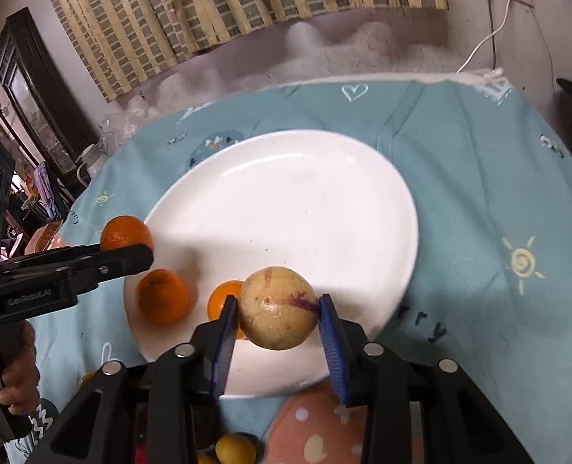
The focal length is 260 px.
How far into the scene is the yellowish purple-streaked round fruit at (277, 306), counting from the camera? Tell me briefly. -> Roughly 10.5 centimetres.
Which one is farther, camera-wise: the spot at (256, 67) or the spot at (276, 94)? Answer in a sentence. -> My answer is the spot at (256, 67).
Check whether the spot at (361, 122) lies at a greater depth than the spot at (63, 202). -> No
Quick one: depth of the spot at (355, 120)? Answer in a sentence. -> I'd say 28.6 centimetres.
